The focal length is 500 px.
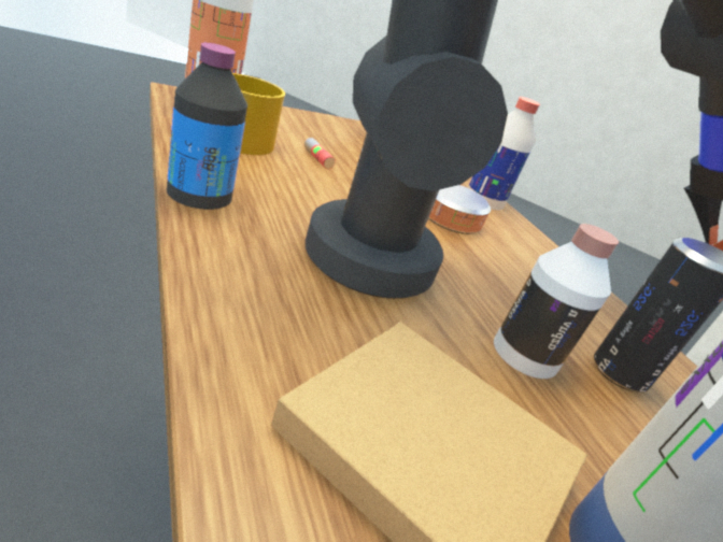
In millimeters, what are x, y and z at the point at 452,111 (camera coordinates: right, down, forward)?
(69, -121, 377)

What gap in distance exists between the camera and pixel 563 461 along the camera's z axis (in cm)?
31.4

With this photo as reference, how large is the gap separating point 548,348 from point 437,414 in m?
0.139

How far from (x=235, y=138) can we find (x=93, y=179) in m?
2.111

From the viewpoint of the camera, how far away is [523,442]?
0.319 meters

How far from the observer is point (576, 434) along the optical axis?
0.377 m

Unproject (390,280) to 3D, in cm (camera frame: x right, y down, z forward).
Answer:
(2.5, 0.8, 44.2)

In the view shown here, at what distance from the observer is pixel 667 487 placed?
0.788ft

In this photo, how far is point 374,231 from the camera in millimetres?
450

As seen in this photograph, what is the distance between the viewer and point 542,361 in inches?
16.26

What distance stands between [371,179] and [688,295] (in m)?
0.268

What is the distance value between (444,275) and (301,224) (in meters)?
0.161

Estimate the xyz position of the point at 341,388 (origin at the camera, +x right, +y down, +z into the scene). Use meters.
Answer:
(-0.012, 0.074, 0.312)

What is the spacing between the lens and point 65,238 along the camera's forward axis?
1844mm

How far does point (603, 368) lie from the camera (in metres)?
0.450

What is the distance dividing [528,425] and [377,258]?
0.185m

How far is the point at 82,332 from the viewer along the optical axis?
4.895ft

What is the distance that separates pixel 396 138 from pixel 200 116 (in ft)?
0.616
